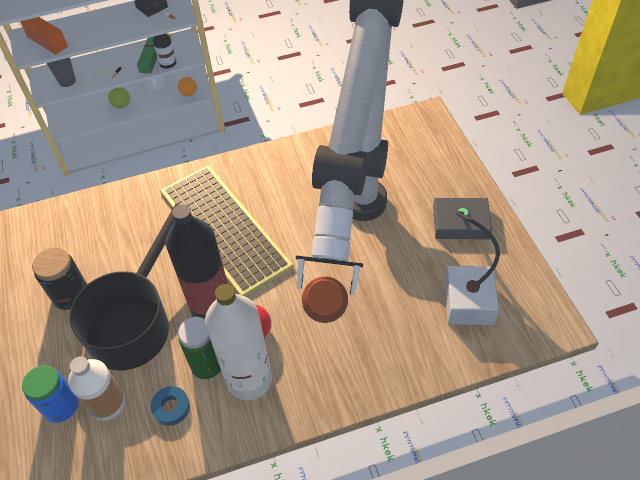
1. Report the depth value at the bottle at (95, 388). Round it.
1.2 m
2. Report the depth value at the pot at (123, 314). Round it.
1.4 m
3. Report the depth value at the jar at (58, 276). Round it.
1.3 m
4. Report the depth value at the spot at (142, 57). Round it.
2.4 m
